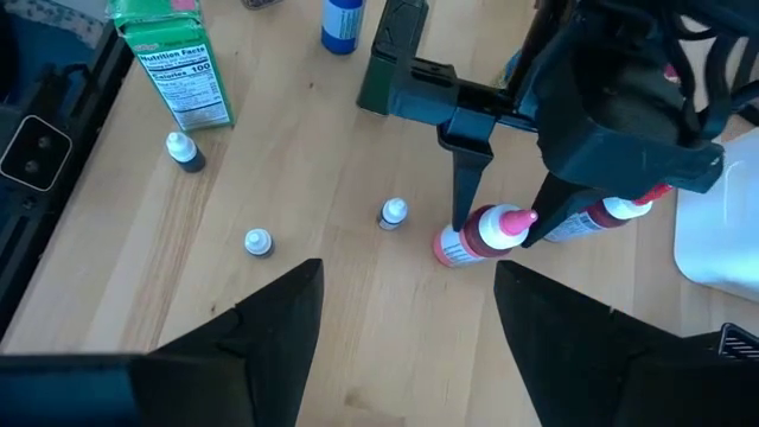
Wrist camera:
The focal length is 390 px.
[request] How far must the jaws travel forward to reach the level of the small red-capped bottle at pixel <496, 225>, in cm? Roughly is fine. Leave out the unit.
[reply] 12
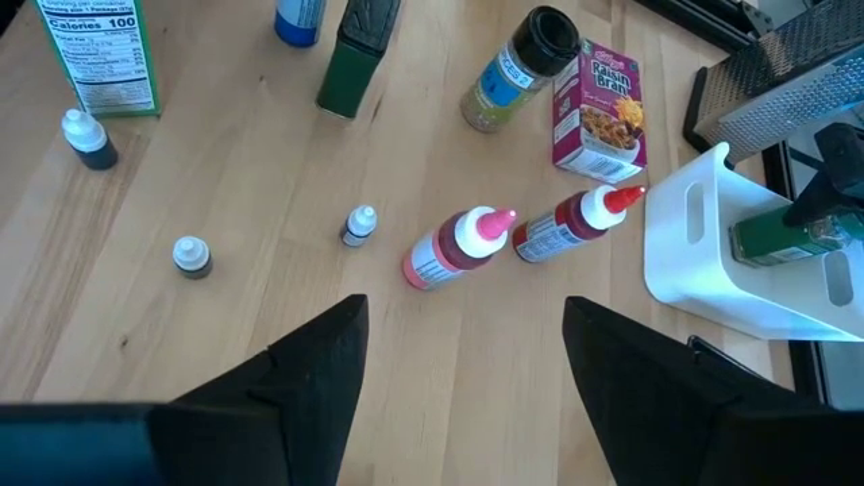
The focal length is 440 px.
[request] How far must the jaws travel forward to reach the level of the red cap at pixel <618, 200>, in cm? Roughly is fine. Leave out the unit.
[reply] 18
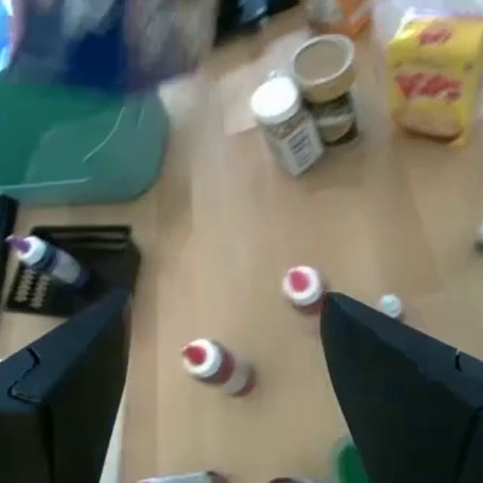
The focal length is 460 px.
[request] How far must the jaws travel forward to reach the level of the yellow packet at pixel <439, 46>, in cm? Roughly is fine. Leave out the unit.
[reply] 30
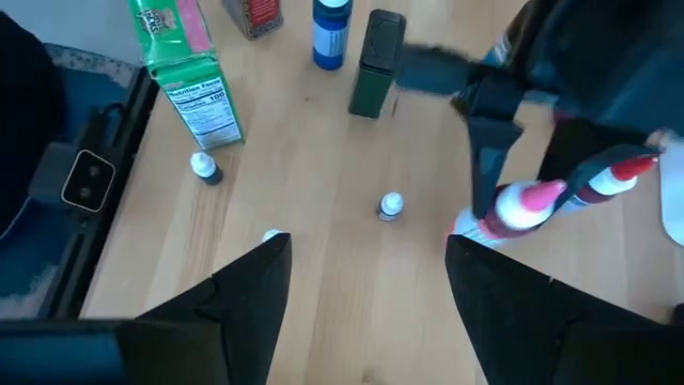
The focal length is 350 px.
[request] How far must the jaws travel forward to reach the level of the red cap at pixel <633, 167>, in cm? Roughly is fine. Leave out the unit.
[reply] 13
